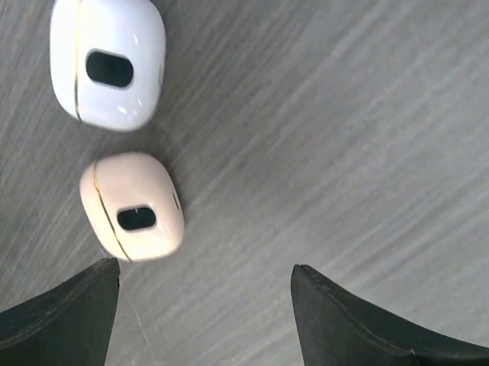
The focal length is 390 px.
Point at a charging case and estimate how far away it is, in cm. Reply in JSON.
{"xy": [106, 29], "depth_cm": 14.0}
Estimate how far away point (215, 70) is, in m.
0.163
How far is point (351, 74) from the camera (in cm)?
15.4
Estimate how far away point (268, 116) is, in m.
0.168
